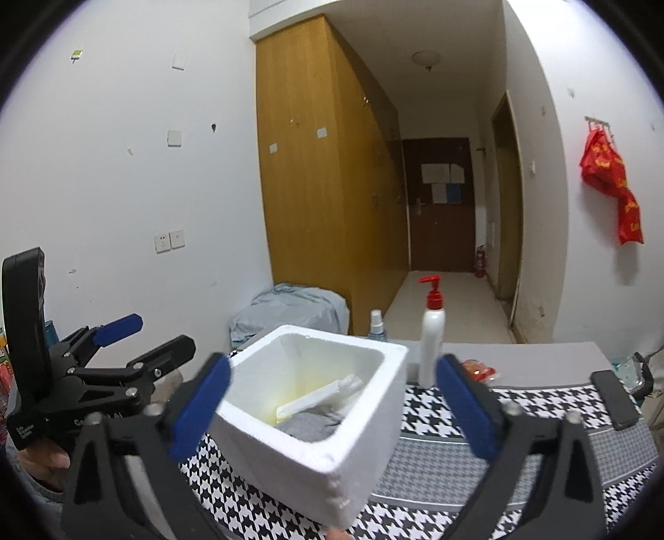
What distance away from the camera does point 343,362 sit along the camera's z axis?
0.298 meters

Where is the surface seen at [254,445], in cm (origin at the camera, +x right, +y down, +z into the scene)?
(-6.1, 12.8, 16.4)

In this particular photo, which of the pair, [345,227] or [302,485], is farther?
[345,227]

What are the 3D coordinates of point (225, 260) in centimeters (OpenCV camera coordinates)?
(-62.0, -12.9, 137.5)

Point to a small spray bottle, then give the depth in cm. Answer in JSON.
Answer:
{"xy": [376, 322], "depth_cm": 45.2}

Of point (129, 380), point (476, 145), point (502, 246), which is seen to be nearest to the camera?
point (129, 380)

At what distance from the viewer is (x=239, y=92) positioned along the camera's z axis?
1.256m

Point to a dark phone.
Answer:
(614, 399)

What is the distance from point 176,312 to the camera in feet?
3.548

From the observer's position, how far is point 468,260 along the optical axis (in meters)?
3.442

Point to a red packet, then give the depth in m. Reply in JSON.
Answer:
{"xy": [477, 368], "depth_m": 0.393}

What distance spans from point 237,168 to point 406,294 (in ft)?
7.549

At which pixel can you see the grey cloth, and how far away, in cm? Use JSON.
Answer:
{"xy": [311, 426], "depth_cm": 25.6}

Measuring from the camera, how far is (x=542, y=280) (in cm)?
121.8

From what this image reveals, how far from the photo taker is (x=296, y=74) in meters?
1.246

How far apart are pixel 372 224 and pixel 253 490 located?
1921mm

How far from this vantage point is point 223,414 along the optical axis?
0.183m

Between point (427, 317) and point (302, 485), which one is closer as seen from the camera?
point (302, 485)

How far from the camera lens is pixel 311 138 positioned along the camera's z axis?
1.367 metres

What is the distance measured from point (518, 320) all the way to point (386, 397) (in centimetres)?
209.8

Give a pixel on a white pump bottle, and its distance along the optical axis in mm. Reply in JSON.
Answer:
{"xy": [432, 337], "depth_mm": 377}

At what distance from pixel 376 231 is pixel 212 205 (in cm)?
132.1
